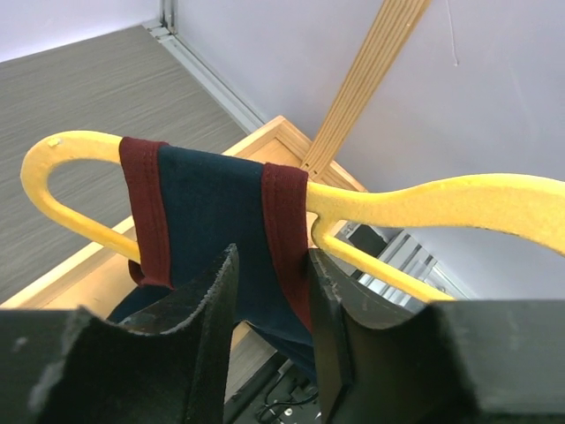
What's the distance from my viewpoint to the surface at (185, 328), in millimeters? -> 67 millimeters.
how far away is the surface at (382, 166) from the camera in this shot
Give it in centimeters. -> 62.8 centimeters.
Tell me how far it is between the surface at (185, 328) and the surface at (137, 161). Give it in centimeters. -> 10.0 centimeters.
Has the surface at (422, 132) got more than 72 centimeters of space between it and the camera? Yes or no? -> No.
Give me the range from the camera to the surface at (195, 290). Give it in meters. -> 0.098 meters.
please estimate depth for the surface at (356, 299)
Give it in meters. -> 0.091 meters.
